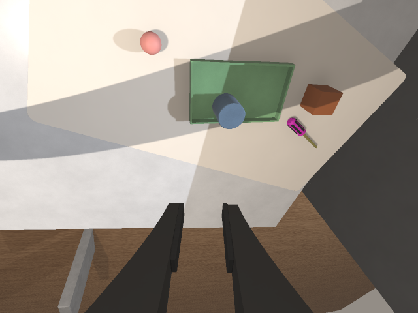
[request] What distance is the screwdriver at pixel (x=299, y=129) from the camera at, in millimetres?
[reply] Approximately 394 millimetres.
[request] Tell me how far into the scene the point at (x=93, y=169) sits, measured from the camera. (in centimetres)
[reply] Approximately 38.0 centimetres.
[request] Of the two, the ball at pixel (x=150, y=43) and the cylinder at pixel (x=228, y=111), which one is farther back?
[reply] The cylinder.
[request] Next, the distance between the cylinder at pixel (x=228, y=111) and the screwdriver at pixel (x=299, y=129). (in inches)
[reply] Approximately 6.8 inches.
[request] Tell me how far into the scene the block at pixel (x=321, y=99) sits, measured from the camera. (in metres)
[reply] Approximately 0.336 metres.
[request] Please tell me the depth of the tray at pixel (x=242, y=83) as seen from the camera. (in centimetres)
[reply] Approximately 33.3 centimetres.
